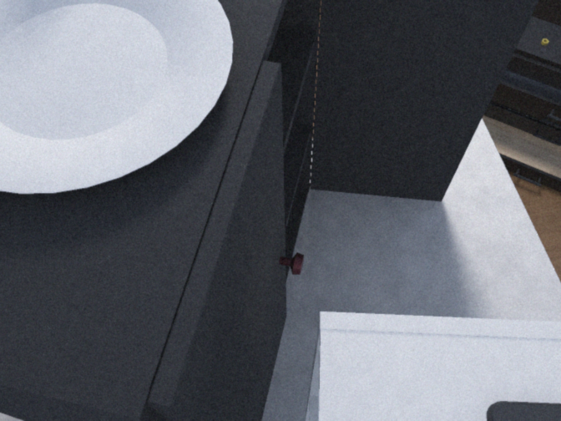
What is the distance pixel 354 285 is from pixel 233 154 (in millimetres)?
635

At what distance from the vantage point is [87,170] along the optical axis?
34.6 centimetres

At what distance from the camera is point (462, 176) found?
1.064 metres

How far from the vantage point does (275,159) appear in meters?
0.473

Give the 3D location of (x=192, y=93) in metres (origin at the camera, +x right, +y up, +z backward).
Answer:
(-0.061, 0.081, -0.378)

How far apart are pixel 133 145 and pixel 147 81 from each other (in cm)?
6.3

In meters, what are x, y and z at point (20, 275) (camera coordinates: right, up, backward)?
(-0.155, -0.039, -0.328)

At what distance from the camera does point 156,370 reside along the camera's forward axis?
0.301 m

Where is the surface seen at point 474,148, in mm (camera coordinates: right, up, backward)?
(394, 126, -1096)

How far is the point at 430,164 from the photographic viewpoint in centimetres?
93.2

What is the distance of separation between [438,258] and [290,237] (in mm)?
270

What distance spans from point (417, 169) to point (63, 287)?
0.736 meters

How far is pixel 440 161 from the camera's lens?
36.30 inches

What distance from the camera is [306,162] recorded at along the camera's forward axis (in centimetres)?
96.1

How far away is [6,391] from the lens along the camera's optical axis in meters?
0.329

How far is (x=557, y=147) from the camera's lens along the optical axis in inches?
80.53

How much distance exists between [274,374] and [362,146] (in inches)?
15.89
